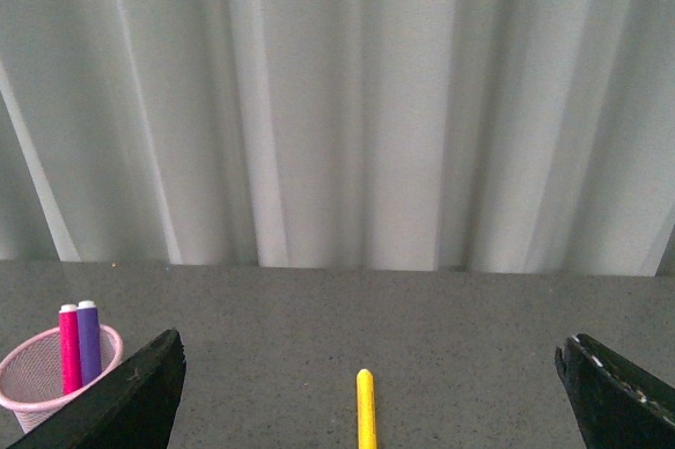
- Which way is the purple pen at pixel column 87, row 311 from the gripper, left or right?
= left
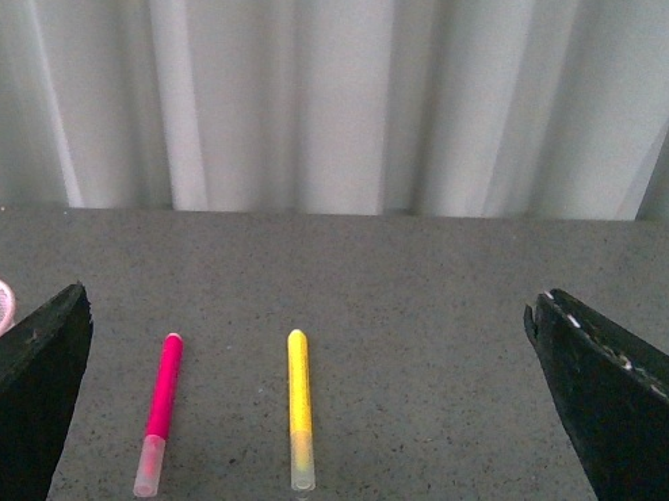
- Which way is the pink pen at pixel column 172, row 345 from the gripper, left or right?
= left
